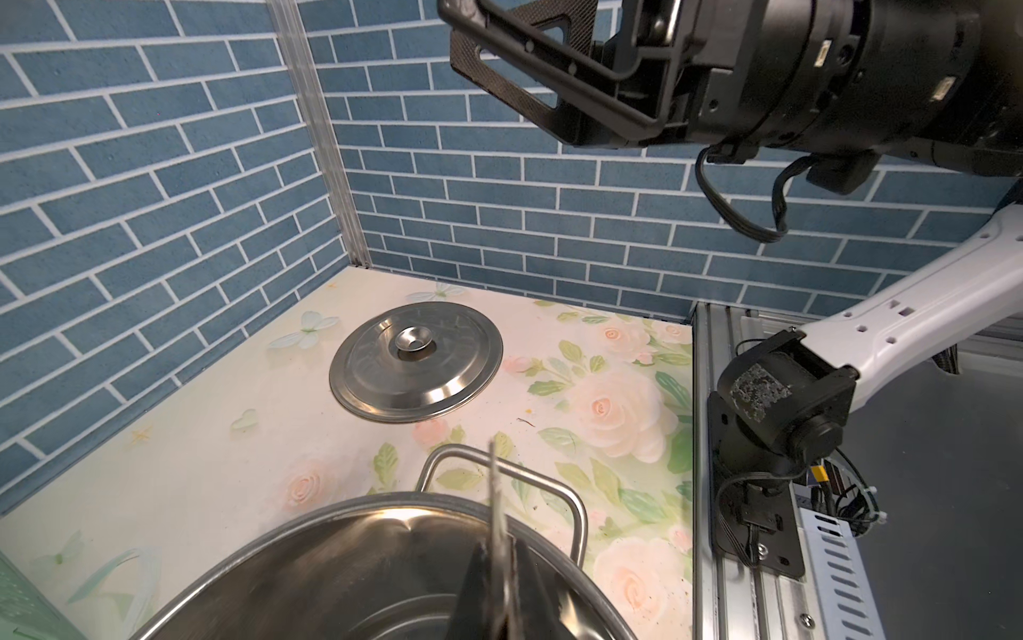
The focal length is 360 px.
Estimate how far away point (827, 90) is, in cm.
14.1
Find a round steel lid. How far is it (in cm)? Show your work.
Location: (421, 358)
Endpoints: (332, 390), (499, 334)
Span in pixels = sqrt((499 - 332)^2 + (390 - 334)^2) = 176 px
True span ≈ 25.3 cm
Depth = focal length * true span / span in pixels = 360 * 25.3 / 176 = 51.8 cm
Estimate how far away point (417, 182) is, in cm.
66.8
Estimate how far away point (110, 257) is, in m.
0.454
